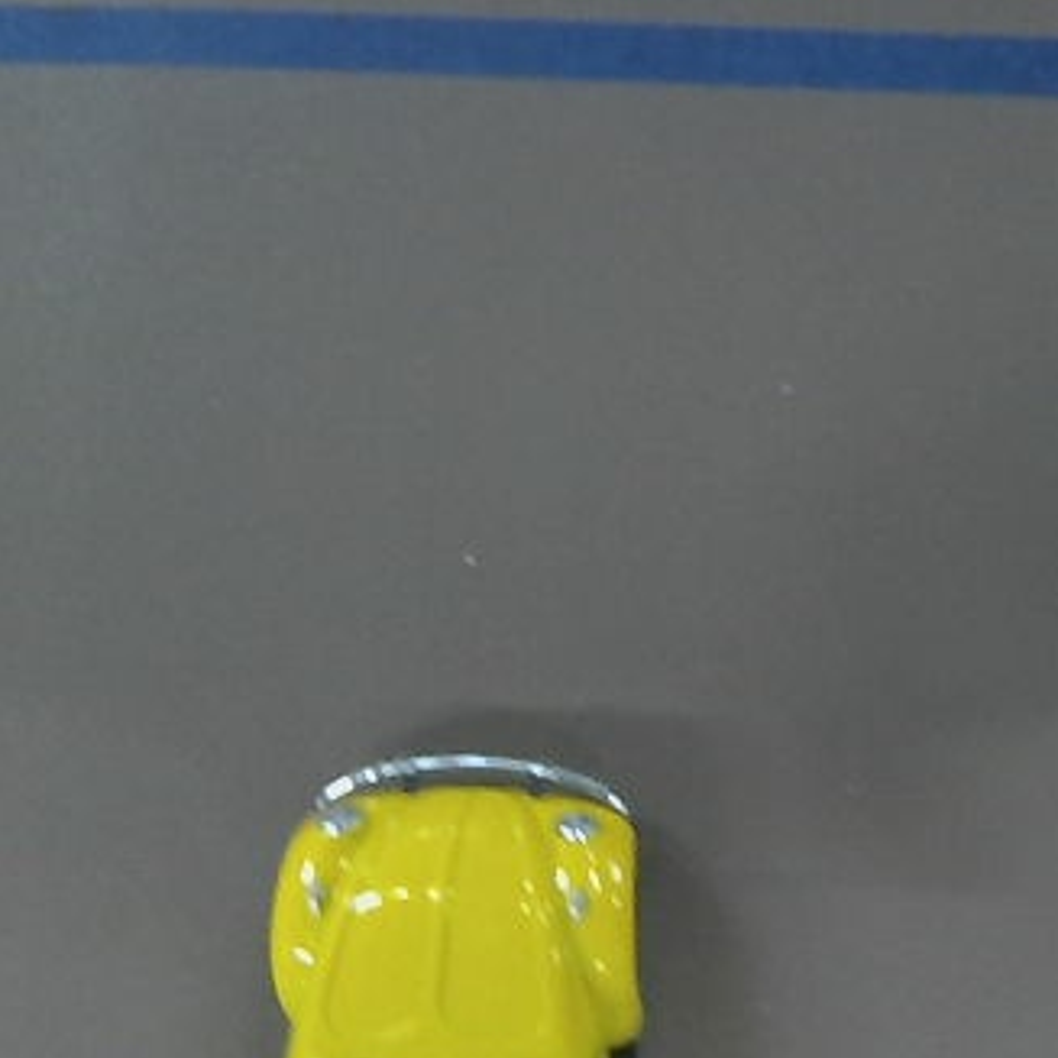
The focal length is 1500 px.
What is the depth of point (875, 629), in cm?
22.0
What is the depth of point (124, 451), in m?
0.229
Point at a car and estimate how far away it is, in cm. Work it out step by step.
Location: (454, 901)
Edge pixels: (286, 1017), (638, 1036)
Size in pixels = √((638 - 286)² + (1036 - 1017)²) = 353 px
True size ≈ 4.5 cm
Depth = focal length × true size / size in pixels = 1500 × 4.5 / 353 = 19.1 cm
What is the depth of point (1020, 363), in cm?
22.7
